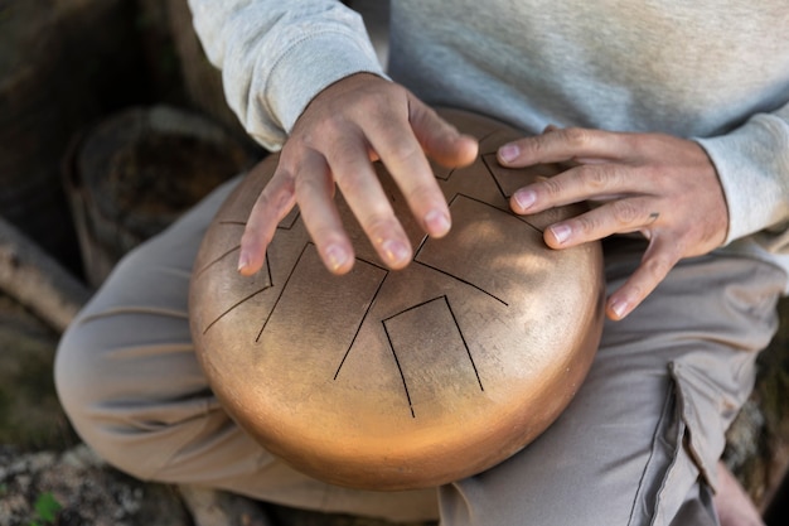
<question>The golden metal drum — depth? Answer in a sentence.</question>
<answer>I'd say 90.7 centimeters.</answer>
<question>Let me check the distance from point [392, 443] to the golden metal drum at [402, 333]. Answer in a sentence.</question>
<answer>That's roughly 8.4 centimeters.</answer>
<question>Looking at this photo, what's the depth of point [330, 34]? Answer in a sentence.</question>
<answer>That's 103.6 centimeters.</answer>
<question>How far into the scene is point [556, 154], counting from the camera? Tell me briefly.</question>
<answer>About 99.0 centimeters.</answer>
<question>Is point [306, 328] less than 50 centimeters out from the lens? Write 1 for yes and 0 for no.</question>
<answer>0</answer>
